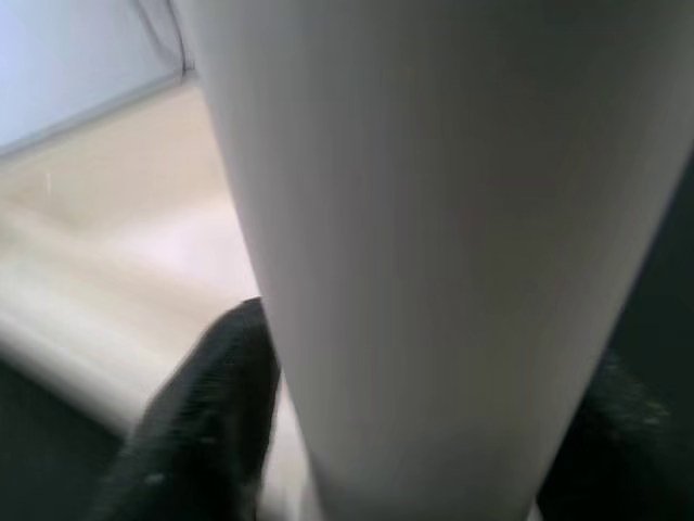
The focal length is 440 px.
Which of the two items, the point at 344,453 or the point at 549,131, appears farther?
the point at 344,453

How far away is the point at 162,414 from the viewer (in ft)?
0.20

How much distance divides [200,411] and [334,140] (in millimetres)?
43

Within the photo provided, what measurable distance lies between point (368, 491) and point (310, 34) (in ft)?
0.19

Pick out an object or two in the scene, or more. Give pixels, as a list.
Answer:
- leg (434, 250)

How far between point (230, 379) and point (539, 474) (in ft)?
0.15

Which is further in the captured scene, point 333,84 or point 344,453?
point 344,453

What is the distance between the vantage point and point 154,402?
0.205 ft

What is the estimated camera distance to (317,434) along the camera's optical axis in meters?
0.06

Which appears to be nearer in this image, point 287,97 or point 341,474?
point 287,97

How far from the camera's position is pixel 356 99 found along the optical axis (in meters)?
0.04

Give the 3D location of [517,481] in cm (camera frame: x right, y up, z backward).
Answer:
(2.4, -3.1, -6.1)

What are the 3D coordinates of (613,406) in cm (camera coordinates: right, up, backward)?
(3.7, -2.1, -6.0)

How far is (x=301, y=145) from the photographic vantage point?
0.140 feet

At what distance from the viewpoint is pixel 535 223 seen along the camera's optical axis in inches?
1.71

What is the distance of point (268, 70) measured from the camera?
0.133 feet

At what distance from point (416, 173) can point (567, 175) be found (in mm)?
14

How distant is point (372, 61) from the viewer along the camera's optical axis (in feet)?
0.12
